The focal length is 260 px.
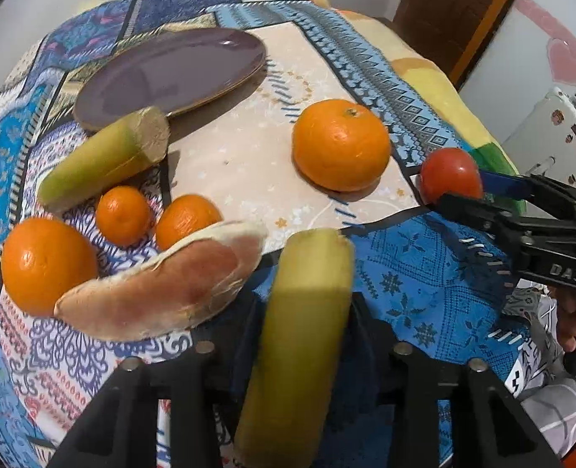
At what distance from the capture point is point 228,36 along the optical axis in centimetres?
21.6

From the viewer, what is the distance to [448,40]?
43.69 inches

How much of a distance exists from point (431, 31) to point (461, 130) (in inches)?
73.13

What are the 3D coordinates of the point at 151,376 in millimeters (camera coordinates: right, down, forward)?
(-44, 45, 64)

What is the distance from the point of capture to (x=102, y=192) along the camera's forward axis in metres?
0.130

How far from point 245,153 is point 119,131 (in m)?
0.084

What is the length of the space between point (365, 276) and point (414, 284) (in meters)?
0.031

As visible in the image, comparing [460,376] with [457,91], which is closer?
[460,376]

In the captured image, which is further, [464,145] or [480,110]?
[480,110]

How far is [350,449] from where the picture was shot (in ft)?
0.292

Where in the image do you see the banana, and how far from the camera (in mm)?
(301,341), 89 mm

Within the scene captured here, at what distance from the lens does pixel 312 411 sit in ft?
0.261

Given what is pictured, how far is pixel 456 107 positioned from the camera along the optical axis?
0.738ft

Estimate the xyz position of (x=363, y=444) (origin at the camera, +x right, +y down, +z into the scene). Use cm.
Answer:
(3.4, 10.3, 9.0)

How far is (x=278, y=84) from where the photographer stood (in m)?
0.200

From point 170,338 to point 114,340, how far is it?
0.031 metres

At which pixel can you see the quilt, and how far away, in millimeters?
[409, 282], 134 millimeters

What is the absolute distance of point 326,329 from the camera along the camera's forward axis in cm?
9.2

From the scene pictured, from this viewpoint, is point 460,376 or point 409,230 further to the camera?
point 409,230
